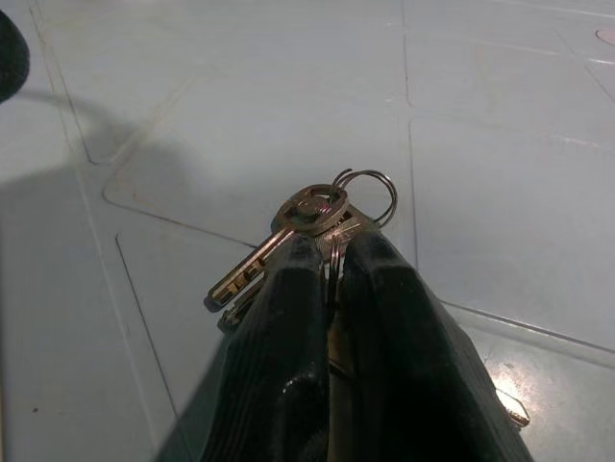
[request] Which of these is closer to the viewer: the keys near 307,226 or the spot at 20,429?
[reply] the spot at 20,429
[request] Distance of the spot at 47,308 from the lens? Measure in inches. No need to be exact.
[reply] 4in
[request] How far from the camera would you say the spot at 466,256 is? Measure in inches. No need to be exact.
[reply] 5in
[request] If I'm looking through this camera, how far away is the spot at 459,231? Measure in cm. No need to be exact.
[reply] 13cm
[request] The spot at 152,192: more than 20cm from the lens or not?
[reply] no
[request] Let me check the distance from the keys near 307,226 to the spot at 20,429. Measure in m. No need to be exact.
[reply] 0.08m
